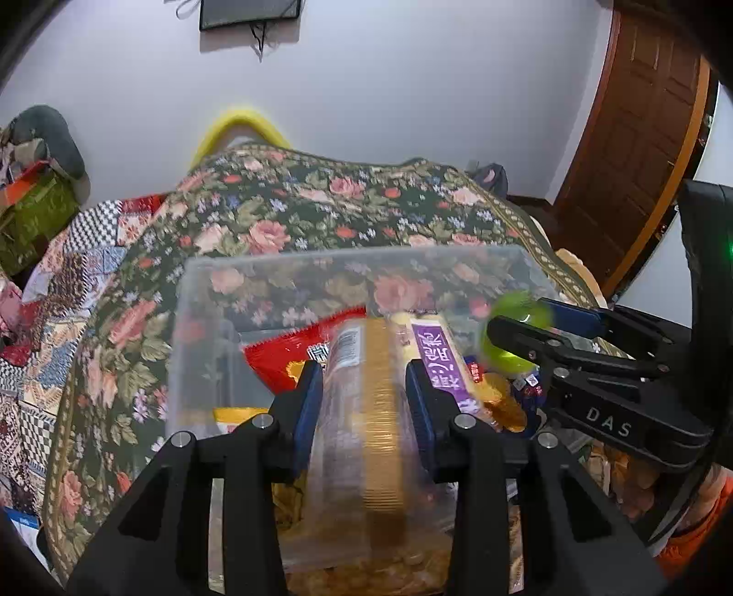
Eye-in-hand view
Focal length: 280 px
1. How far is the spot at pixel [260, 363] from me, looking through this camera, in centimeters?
16.3
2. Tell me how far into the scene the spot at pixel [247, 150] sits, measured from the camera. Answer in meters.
0.440
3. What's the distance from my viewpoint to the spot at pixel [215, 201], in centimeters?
31.7
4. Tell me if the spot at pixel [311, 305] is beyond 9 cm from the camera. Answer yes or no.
Yes
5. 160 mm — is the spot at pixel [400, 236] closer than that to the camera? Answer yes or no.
No
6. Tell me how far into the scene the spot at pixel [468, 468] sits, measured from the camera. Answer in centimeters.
6.1
